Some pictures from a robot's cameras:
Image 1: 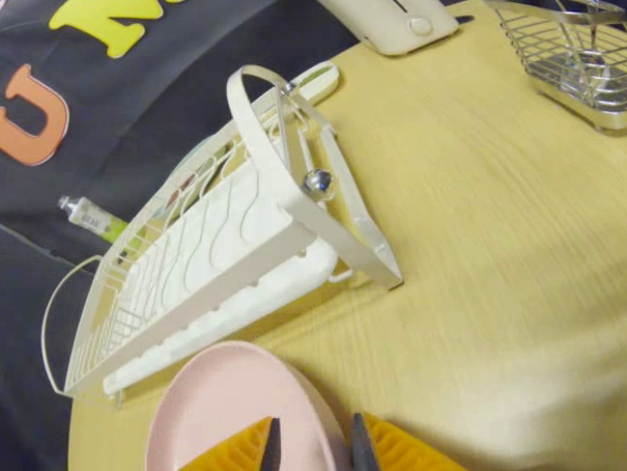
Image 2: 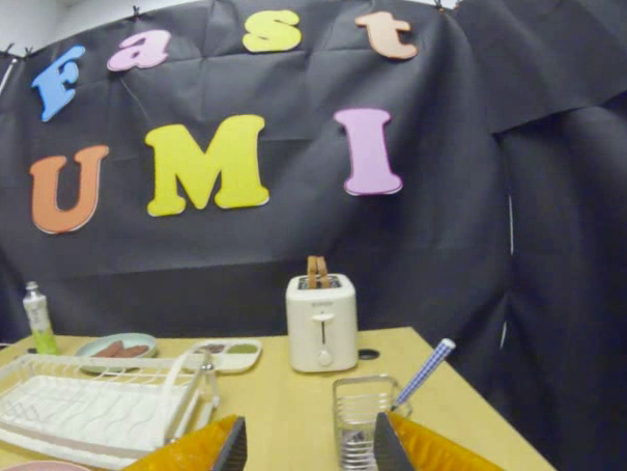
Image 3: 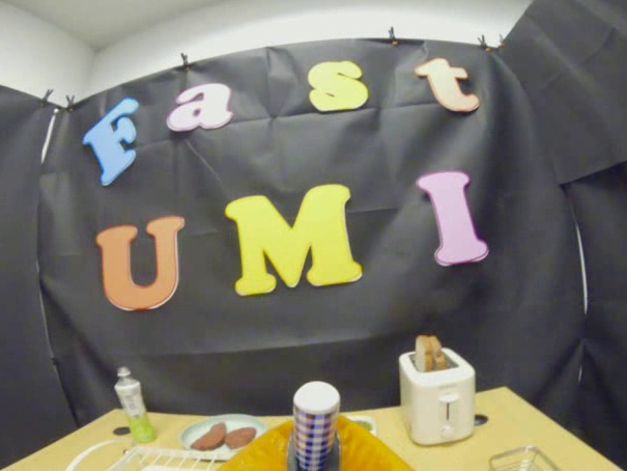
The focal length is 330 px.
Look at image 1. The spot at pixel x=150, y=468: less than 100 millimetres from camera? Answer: no
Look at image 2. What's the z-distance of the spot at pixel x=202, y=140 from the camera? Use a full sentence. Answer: The camera sees the spot at pixel x=202, y=140 at a depth of 901 millimetres.
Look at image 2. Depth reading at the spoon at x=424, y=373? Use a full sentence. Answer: The estimated depth of the spoon at x=424, y=373 from the camera is 267 millimetres.
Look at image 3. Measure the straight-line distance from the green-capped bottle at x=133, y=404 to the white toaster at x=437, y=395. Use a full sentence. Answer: The distance separating the green-capped bottle at x=133, y=404 and the white toaster at x=437, y=395 is roughly 628 millimetres.
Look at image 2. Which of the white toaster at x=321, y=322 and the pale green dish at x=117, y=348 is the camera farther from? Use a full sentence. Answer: Of the white toaster at x=321, y=322 and the pale green dish at x=117, y=348, the one farther from the camera is the pale green dish.
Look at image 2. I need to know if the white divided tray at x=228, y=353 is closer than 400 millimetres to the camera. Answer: no
